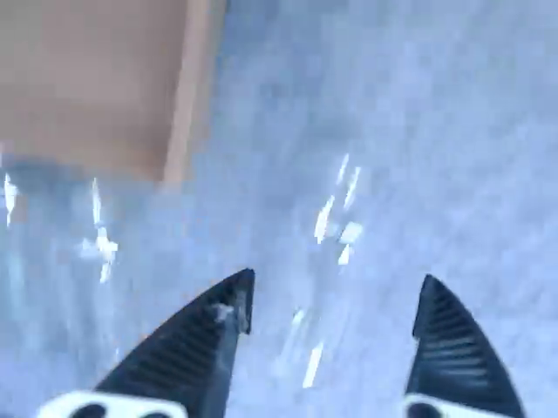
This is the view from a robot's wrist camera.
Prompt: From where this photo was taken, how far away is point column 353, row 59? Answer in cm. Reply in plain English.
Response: Point column 353, row 59 sits 15.7 cm from the camera.

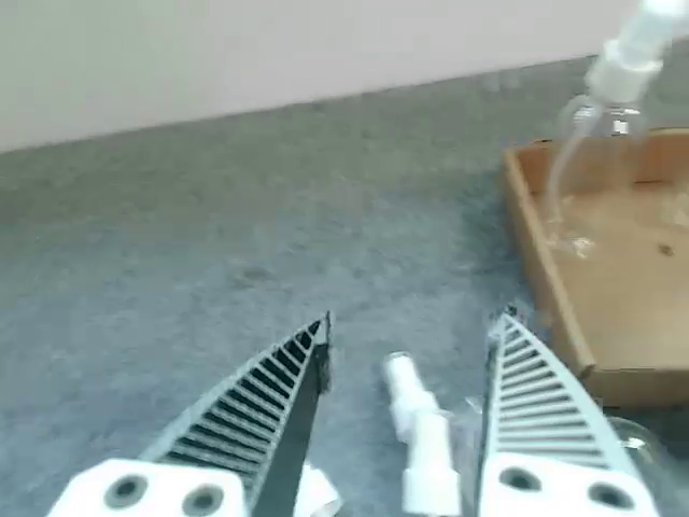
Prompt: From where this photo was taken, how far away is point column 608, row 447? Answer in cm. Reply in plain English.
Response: Point column 608, row 447 sits 8.0 cm from the camera.

